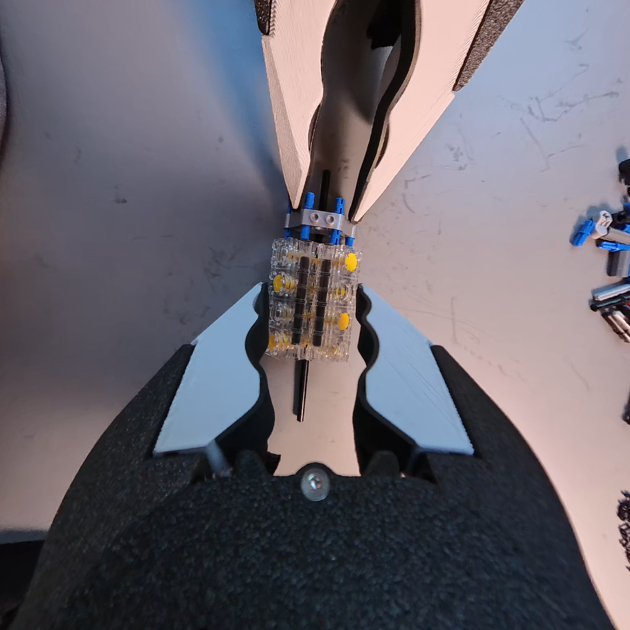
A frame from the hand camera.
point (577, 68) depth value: 0.160 meters
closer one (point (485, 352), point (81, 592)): point (81, 592)
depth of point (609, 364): 0.177 meters
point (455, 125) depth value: 0.160 meters
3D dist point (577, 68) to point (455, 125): 0.081 meters
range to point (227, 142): 0.155 meters
